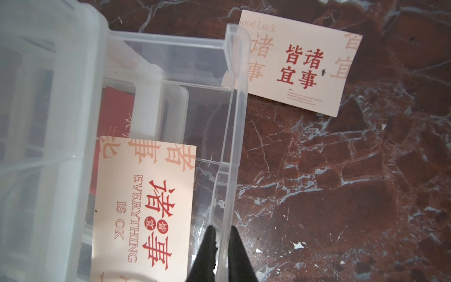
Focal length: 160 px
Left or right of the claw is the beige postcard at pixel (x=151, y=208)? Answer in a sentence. With the gripper as reference, the beige postcard at pixel (x=151, y=208) sits to the left.
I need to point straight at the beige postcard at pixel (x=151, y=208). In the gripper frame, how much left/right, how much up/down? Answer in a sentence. To center the beige postcard at pixel (x=151, y=208) on the tool axis, the gripper moves 6.3 cm to the left and 2.6 cm down.
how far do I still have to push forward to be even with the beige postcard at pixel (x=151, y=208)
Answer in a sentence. Counting only the direction the gripper points, the beige postcard at pixel (x=151, y=208) is ahead of the jaw tips by 4.0 cm.
